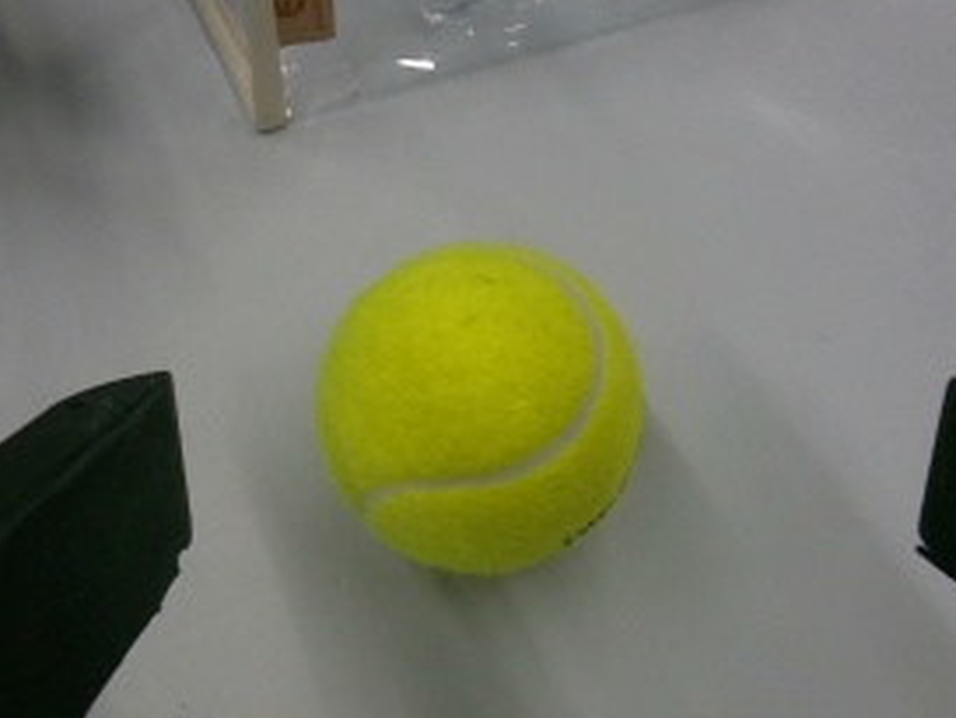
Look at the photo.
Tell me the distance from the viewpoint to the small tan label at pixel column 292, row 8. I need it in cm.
Around 21.9 cm.
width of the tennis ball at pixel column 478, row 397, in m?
Close to 0.061 m.
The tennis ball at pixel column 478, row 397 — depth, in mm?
That's 126 mm.
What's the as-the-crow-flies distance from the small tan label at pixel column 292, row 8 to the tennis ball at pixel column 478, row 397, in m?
Around 0.152 m, point to point.
